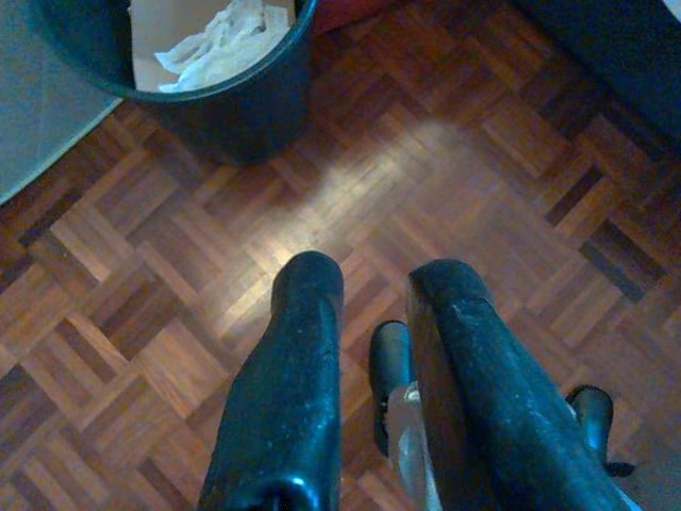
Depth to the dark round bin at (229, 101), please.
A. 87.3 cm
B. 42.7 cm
B. 42.7 cm
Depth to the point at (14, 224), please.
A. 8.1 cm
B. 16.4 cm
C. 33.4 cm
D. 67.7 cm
D. 67.7 cm
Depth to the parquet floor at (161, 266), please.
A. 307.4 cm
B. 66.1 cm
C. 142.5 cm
B. 66.1 cm
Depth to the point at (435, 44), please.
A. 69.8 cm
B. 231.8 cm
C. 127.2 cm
A. 69.8 cm
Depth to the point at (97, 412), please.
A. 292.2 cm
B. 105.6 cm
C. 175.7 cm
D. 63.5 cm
D. 63.5 cm
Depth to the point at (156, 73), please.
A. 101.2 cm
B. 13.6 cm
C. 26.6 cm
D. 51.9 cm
D. 51.9 cm
